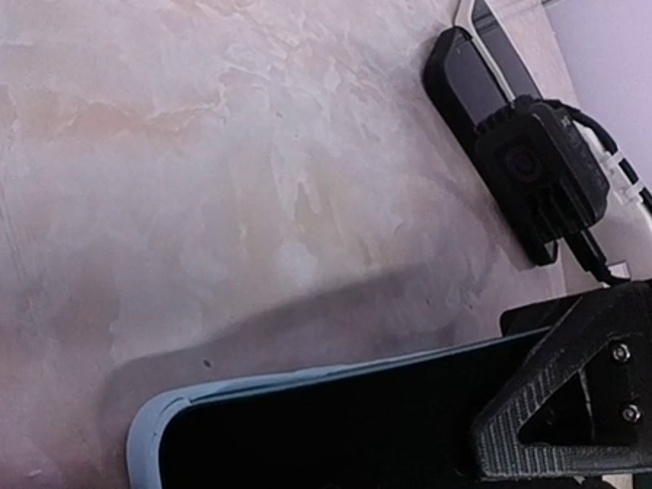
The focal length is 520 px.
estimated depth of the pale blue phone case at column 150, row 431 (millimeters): 97
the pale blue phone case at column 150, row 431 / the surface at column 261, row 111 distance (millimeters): 104
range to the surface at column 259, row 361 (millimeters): 136
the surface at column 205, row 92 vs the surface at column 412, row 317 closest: surface at column 205, row 92
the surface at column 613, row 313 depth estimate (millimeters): 146
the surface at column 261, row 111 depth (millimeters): 161
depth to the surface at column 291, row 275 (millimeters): 152
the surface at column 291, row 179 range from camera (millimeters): 163
